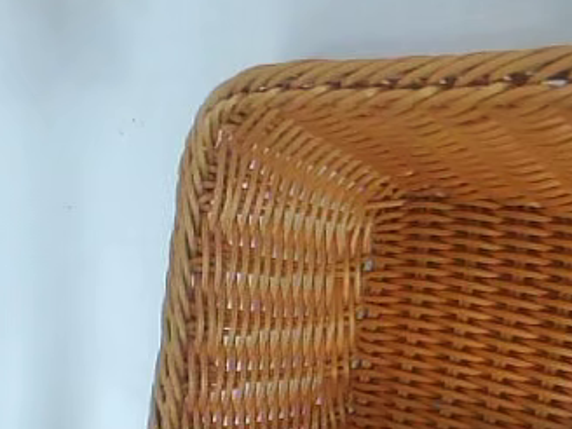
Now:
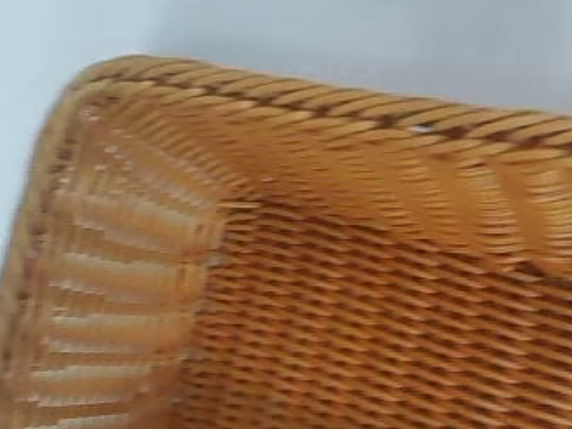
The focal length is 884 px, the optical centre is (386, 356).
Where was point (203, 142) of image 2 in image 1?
[340, 142]
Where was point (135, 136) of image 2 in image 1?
[272, 149]
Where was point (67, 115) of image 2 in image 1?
[205, 138]
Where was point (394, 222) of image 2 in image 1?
[547, 195]
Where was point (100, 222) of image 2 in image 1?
[253, 241]
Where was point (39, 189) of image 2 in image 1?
[189, 213]
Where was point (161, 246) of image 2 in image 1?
[316, 256]
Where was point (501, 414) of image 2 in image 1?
out of view
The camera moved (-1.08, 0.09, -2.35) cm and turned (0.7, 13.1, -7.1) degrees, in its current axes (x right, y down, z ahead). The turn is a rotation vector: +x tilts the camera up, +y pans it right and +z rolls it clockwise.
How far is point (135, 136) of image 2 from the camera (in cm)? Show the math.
Same point in image 1: (272, 149)
Lens distortion: small
Corrected for the turn = (272, 149) rotated by (-0.7, -13.1, 7.1) degrees = (86, 123)
Shift in x = 86 - 135 = -49 px
Pixels from centre = 86 - 386 = -300 px
Depth = (focal length · move right - pixels from centre · move ahead) / shift = (884 · (-1.08) - (-300) · (-2.35)) / (-49) = (-954.72 - 705) / (-49) = -1659.72 / (-49) = 33.9 cm
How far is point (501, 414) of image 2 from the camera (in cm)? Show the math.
Same point in image 1: out of view, so can't triangulate
Depth ≈ 31.1 cm
